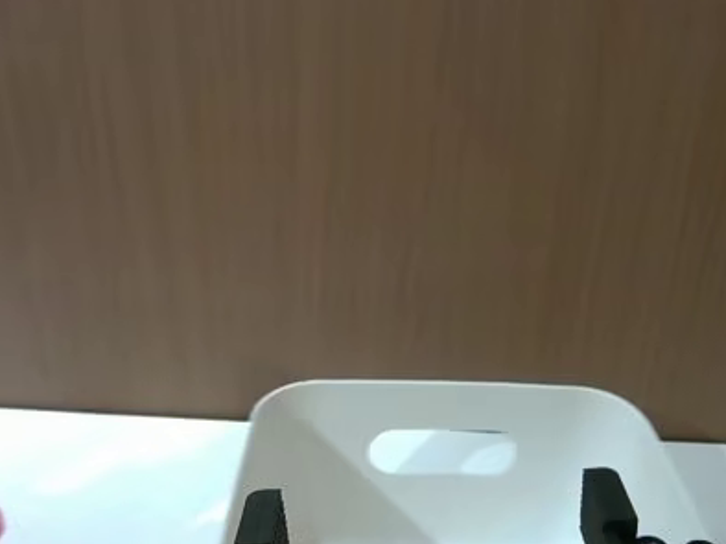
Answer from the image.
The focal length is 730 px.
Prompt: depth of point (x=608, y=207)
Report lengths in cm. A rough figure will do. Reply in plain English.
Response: 43 centimetres, roughly.

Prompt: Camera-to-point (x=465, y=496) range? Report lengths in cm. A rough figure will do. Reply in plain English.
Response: 40 centimetres, roughly.

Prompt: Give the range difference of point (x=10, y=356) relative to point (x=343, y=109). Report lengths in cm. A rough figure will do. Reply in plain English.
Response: Roughly 10 centimetres farther from the camera.

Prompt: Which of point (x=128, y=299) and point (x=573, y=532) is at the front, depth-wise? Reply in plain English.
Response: Point (x=573, y=532) is closer to the camera.

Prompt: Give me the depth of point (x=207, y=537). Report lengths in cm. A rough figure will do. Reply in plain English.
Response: About 43 centimetres from the camera.

